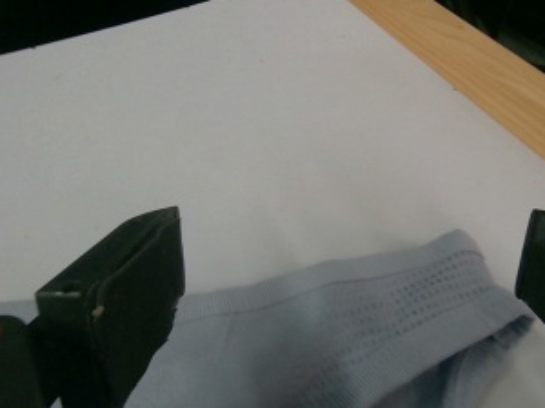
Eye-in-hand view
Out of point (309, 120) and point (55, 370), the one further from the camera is point (309, 120).
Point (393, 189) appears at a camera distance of 8 inches.
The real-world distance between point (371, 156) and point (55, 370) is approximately 8 inches.
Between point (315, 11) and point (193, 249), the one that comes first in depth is point (193, 249).
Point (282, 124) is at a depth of 10 inches.
